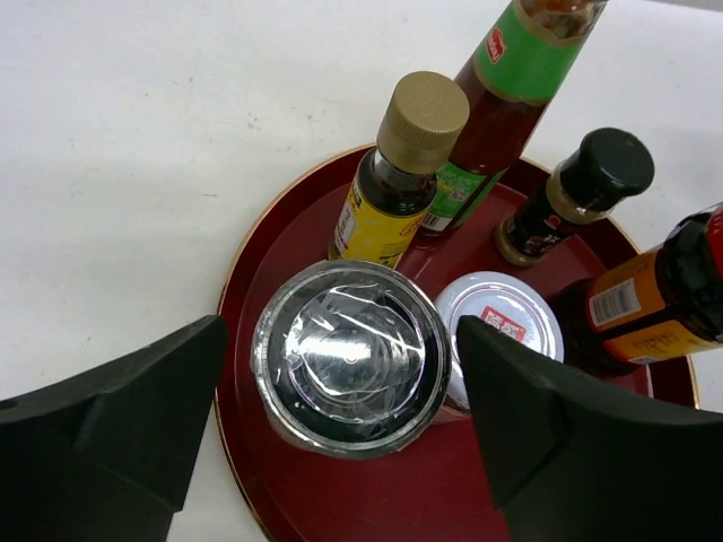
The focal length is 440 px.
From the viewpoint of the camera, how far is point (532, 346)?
189mm

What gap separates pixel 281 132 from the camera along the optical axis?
0.33 metres

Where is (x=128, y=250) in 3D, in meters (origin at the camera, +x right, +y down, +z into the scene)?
(-0.141, -0.017, 0.274)

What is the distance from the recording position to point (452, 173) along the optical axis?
9.40 inches

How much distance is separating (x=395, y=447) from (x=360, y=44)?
34.5cm

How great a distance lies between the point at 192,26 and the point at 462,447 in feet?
1.21

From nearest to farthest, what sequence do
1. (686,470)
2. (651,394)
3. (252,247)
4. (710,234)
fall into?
(686,470)
(710,234)
(252,247)
(651,394)

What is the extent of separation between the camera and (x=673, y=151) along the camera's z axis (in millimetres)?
393

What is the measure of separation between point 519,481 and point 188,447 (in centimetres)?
8.5

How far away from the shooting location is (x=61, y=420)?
6.9 centimetres

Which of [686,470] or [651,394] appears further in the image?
[651,394]

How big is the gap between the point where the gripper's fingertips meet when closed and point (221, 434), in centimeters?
11.3

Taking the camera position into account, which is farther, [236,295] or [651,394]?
[651,394]

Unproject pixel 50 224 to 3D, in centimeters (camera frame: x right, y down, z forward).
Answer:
(-18.8, -3.3, 27.1)

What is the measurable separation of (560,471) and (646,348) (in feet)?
0.65

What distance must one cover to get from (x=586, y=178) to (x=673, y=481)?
0.685 feet

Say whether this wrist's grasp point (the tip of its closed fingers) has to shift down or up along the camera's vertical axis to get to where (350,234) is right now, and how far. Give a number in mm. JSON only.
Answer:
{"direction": "up", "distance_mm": 38}

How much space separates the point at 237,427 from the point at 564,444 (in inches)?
7.86

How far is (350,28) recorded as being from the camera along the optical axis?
376 mm

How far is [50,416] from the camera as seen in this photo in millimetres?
67

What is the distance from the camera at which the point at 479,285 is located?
0.20 meters

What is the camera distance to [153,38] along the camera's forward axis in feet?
1.10

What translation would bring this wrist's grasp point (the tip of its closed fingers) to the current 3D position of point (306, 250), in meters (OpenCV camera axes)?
(-0.026, -0.035, 0.142)

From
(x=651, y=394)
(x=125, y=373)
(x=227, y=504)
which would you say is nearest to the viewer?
(x=125, y=373)

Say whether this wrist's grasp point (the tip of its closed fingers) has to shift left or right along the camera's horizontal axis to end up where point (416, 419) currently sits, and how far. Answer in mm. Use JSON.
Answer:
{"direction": "right", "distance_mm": 24}

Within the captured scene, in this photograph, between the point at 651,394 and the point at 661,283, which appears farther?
the point at 651,394

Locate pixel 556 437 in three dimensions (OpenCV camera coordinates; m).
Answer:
(0.036, 0.028, 0.077)
